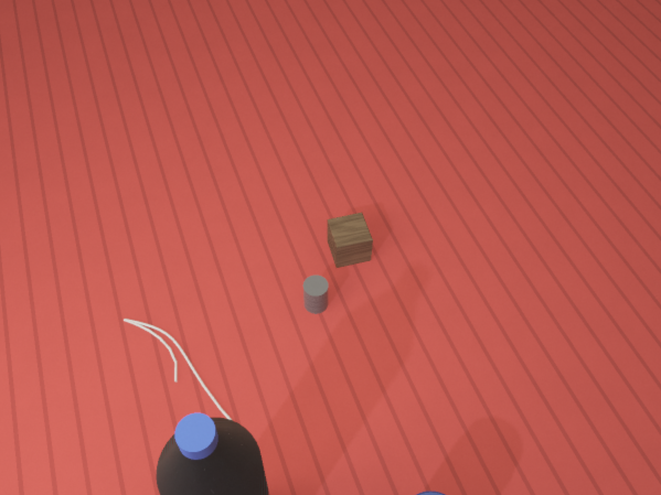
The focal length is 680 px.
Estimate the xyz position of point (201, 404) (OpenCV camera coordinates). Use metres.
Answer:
(-0.161, 0.195, 0.845)

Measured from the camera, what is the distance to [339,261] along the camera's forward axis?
37.62 inches

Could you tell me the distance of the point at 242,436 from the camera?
563mm

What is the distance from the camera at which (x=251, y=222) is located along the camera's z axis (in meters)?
1.02

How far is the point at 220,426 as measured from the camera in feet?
1.79

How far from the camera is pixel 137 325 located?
0.91 meters

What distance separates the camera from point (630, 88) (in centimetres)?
120.3

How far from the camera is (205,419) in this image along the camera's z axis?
50.8 cm

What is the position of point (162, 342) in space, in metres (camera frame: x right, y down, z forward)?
(-0.221, 0.125, 0.892)

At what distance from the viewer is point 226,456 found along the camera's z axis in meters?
0.53

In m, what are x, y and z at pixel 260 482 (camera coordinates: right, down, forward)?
(-0.058, 0.196, 0.567)

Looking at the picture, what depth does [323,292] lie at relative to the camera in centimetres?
89.0
